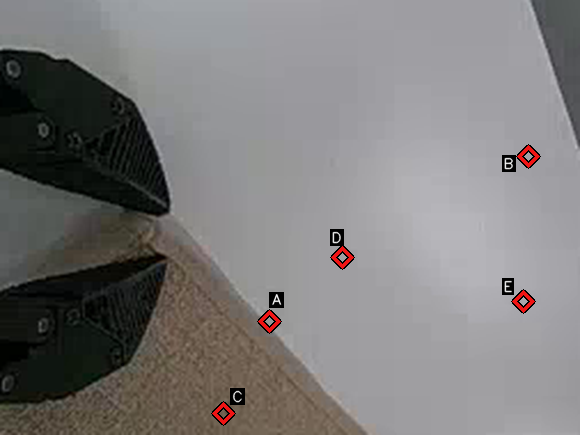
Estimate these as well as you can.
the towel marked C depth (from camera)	22.4 centimetres
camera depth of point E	32.8 centimetres
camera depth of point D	24.8 centimetres
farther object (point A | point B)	Point B
